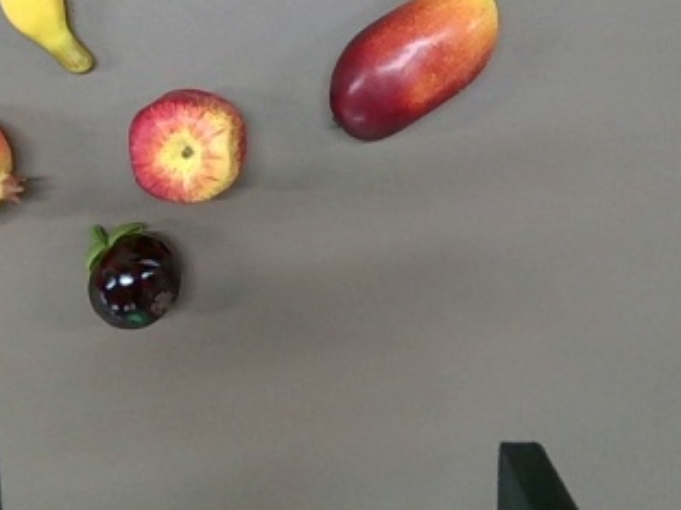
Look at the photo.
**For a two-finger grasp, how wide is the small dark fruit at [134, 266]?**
approximately 5.7 cm

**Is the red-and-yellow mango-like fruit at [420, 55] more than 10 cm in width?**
nope

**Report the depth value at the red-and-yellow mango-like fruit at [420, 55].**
approximately 49.4 cm

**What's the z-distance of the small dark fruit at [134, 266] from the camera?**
approximately 52.4 cm

